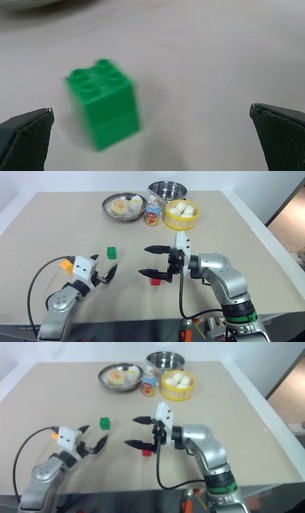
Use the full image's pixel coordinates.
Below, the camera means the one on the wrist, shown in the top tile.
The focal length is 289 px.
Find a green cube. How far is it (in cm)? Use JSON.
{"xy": [102, 102], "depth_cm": 15.5}
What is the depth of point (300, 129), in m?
0.074
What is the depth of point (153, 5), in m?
0.353
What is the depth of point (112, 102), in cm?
15.9
